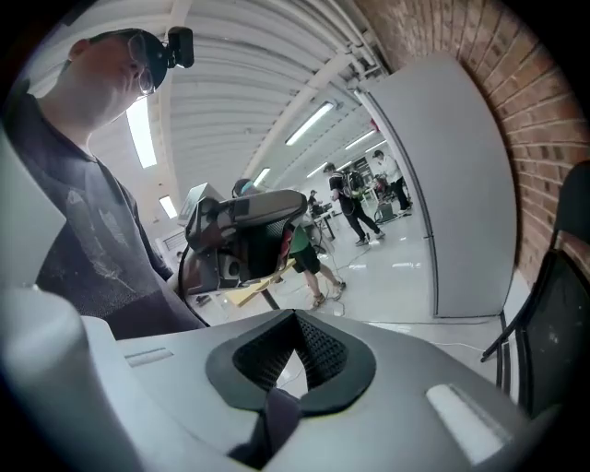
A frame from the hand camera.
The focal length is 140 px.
**Question:** From where this photo was taken, how far away is point (218, 172)?
A) 5.68 m
B) 1.47 m
C) 2.89 m
D) 0.75 m
**Answer:** C

**Question:** Estimate the camera's range to point (406, 225).
A) 1.03 m
B) 4.95 m
C) 0.47 m
D) 2.26 m
**Answer:** D

**Question:** depth from camera for point (409, 171)
A) 0.51 m
B) 0.94 m
C) 0.27 m
**Answer:** A

